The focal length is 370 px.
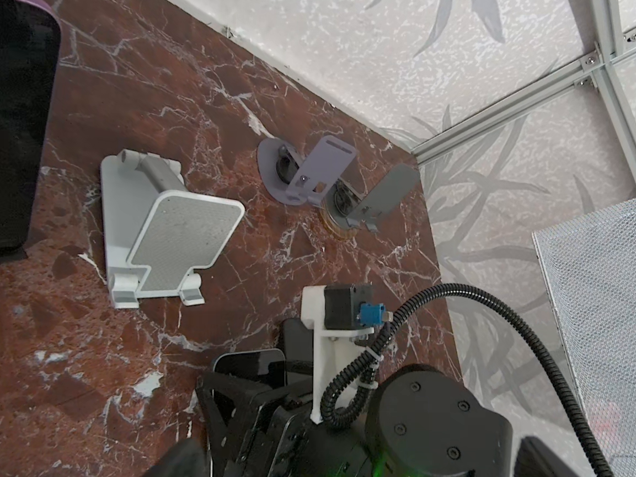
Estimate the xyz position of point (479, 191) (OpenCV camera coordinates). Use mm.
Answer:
(343, -93, 751)

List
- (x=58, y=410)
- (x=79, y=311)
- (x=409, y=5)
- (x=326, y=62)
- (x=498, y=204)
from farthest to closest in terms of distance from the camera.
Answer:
(x=498, y=204) → (x=326, y=62) → (x=409, y=5) → (x=79, y=311) → (x=58, y=410)

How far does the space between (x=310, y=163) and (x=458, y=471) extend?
0.319 m

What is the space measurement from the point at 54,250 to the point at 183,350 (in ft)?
0.378

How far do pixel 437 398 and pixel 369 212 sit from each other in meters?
0.322

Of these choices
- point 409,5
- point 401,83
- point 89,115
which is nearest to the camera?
point 89,115

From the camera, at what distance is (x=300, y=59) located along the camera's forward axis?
575 mm

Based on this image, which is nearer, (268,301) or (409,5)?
(268,301)

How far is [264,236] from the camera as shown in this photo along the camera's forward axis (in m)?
0.424

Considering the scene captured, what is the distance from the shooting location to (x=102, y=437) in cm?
26.9

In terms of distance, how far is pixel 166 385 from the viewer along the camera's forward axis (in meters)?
0.306

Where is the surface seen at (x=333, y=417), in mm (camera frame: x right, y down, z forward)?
(12, 114, 252)

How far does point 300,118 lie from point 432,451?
45.2 cm

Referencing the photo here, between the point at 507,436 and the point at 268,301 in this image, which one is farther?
the point at 268,301

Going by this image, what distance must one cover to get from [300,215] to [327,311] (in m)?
0.221

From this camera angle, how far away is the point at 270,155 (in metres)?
0.469

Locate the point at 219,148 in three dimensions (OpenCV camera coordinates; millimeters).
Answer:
(-103, -90, 417)

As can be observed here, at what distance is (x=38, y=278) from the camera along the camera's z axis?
0.273 metres

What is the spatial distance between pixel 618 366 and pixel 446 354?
0.854 ft

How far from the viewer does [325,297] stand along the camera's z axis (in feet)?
0.902

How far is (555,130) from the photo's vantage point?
0.660 metres

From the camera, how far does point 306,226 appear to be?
1.578ft

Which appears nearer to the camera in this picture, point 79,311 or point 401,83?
point 79,311
